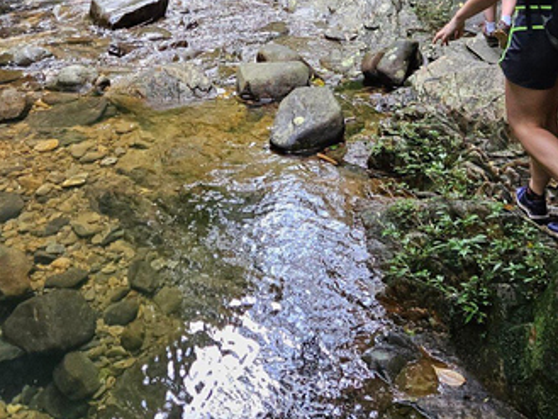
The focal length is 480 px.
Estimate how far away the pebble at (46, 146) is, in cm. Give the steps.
Edges: (33, 148), (59, 143)
Physical size: about 26.2 cm
Size in pixels = sqrt((59 - 33)^2 + (148 - 143)^2) = 26 px
Distance = focal length * physical size / size in pixels = 480 * 26.2 / 26 = 483.7 cm
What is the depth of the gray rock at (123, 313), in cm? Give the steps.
Edges: (103, 319), (139, 306)
Physical size: about 24.0 cm
Size in pixels = sqrt((139 - 103)^2 + (319 - 306)^2) = 38 px
Distance = focal length * physical size / size in pixels = 480 * 24.0 / 38 = 303.2 cm
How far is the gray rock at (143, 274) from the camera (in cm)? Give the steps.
Edges: (144, 258), (144, 294)
Physical size: about 24.3 cm
Size in pixels = 294 - 258 = 36 px
Distance = focal length * physical size / size in pixels = 480 * 24.3 / 36 = 324.0 cm
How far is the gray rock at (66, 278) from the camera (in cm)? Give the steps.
Edges: (46, 278), (89, 278)
Physical size: about 28.4 cm
Size in pixels = 89 - 46 = 43 px
Distance = focal length * physical size / size in pixels = 480 * 28.4 / 43 = 317.0 cm
